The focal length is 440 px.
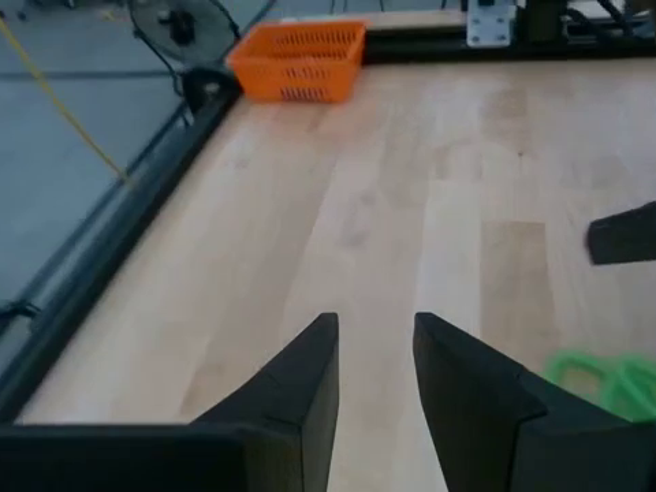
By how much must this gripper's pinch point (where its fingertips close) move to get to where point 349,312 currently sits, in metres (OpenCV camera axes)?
(0.005, 0.028, 0.212)

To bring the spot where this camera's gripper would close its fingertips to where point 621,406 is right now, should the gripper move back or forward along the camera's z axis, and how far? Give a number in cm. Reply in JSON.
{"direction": "forward", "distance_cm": 12.5}

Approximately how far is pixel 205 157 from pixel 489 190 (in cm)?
29.8

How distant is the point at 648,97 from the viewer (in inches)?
17.76

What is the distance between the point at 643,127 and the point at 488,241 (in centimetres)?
21.8

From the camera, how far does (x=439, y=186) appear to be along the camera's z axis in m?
0.403

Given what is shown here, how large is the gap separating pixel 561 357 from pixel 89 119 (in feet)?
9.432

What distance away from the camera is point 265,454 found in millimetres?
40

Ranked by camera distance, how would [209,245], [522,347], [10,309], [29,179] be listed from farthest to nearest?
[29,179]
[10,309]
[209,245]
[522,347]

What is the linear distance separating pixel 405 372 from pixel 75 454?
26.5 centimetres

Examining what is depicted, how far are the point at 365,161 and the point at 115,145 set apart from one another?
7.370ft

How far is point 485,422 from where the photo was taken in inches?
2.56

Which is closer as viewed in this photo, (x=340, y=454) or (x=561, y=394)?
(x=561, y=394)

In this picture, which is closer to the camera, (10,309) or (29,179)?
(10,309)

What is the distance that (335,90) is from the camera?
517 millimetres

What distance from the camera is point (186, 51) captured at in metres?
2.407

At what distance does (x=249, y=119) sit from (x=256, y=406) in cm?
50.7

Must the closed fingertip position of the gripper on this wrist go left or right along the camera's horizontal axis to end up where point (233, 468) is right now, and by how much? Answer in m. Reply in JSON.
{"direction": "left", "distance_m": 0.018}

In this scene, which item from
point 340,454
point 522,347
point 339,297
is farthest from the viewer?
point 339,297

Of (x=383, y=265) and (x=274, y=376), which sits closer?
(x=274, y=376)

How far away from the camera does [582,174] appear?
0.387 meters

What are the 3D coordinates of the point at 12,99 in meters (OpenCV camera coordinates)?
(-2.086, -0.972, 2.918)

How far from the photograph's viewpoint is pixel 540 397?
0.063 meters

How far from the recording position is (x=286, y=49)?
0.600m

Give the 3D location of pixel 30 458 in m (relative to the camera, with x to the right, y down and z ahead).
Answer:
(-0.024, 0.017, 0.035)

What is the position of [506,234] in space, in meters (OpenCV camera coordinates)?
(0.142, -0.009, 0.352)

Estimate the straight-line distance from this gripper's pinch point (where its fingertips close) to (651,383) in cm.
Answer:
21.7
